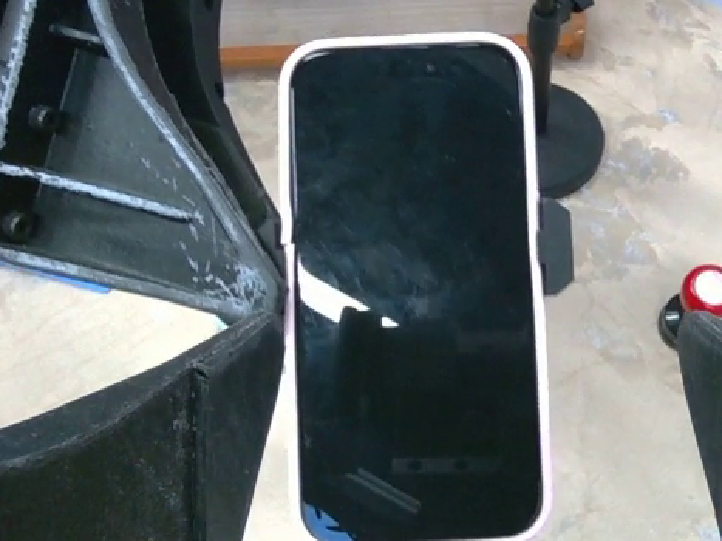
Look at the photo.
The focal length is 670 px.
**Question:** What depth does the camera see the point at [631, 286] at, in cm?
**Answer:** 47.8 cm.

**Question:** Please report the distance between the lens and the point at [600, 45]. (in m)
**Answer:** 0.577 m.

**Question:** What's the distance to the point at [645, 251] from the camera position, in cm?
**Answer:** 48.6 cm.

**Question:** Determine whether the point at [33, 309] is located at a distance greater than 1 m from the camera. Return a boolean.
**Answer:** False

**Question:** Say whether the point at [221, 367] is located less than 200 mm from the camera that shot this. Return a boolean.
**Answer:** True

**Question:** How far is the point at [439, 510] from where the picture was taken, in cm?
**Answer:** 18.8 cm.

